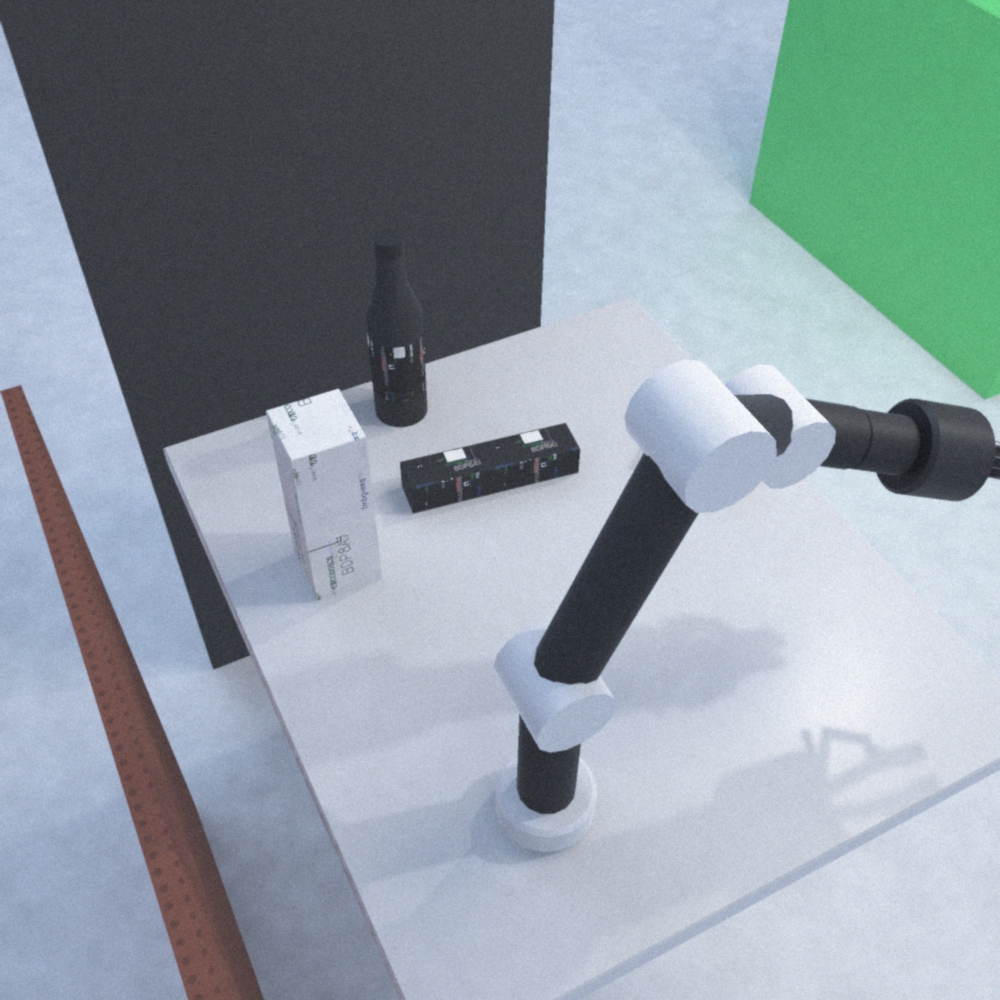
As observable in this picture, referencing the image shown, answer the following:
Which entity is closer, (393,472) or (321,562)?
(321,562)

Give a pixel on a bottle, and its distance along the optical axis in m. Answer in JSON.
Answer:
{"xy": [395, 337], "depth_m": 1.147}

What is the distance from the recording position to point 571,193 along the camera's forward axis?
2.951 m

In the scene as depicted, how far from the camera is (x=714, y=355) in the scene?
2.500 m

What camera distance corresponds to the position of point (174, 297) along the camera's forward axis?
4.541 feet

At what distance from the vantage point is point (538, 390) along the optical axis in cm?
128.5

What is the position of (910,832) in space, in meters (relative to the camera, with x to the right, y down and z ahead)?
(0.641, 0.519, 1.722)

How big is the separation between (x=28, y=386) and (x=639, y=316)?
1.589 meters

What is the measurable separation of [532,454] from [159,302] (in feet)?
1.794

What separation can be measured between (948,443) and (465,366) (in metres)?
0.627

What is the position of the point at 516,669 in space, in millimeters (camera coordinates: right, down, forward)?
(12, 120, 780)

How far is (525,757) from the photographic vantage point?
84.0cm

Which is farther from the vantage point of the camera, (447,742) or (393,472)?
(393,472)

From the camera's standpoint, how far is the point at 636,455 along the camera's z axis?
1214 mm

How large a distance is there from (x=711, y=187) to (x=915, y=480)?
2306mm

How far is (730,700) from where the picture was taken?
1001 mm

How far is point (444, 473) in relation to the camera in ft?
3.742

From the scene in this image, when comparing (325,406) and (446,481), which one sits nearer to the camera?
(325,406)
